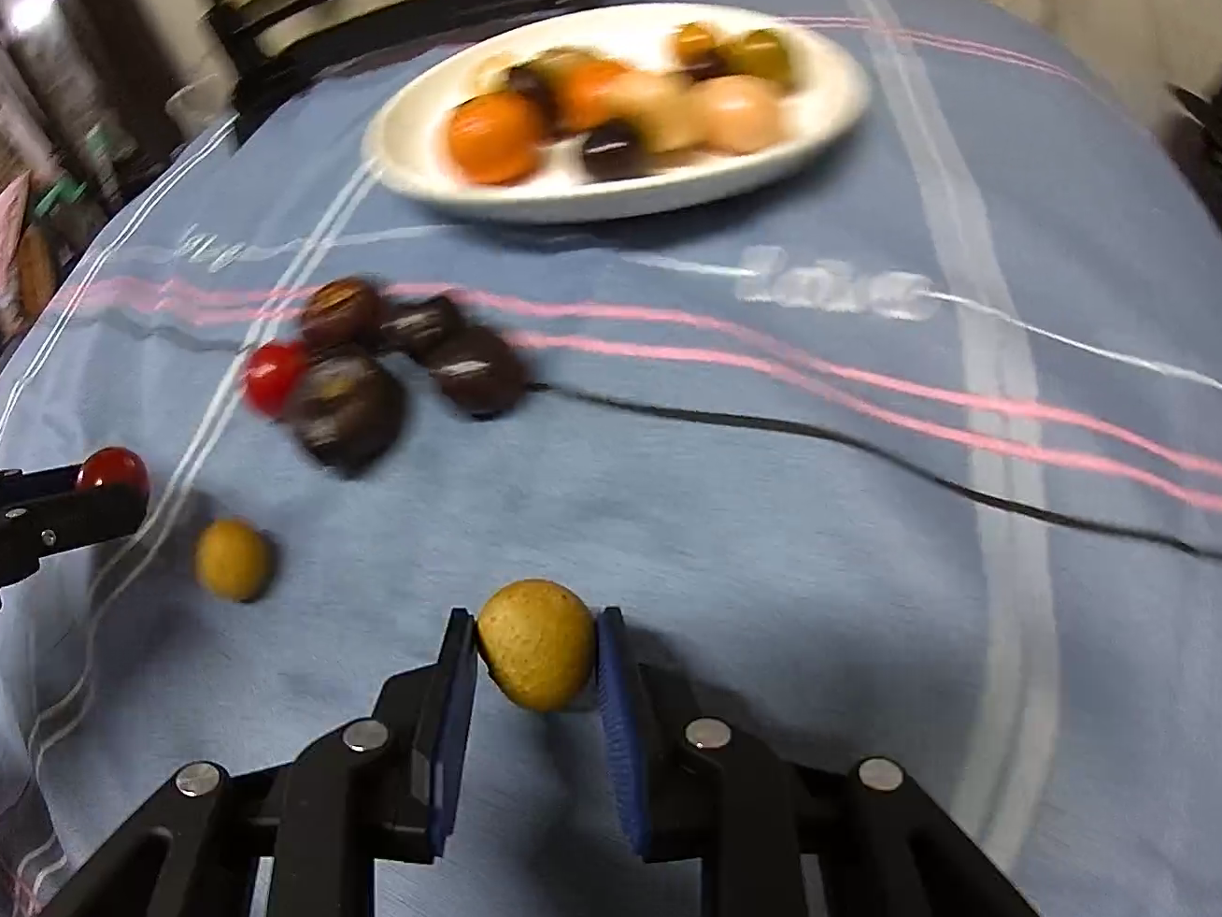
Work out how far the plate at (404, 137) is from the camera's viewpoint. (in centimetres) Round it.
27 cm.

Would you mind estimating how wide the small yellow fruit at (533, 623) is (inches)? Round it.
1 in.

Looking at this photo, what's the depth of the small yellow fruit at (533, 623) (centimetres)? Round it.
11 cm.

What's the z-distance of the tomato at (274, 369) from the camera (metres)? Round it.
0.20 m.

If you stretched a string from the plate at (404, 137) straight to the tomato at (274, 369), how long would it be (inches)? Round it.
6 in.

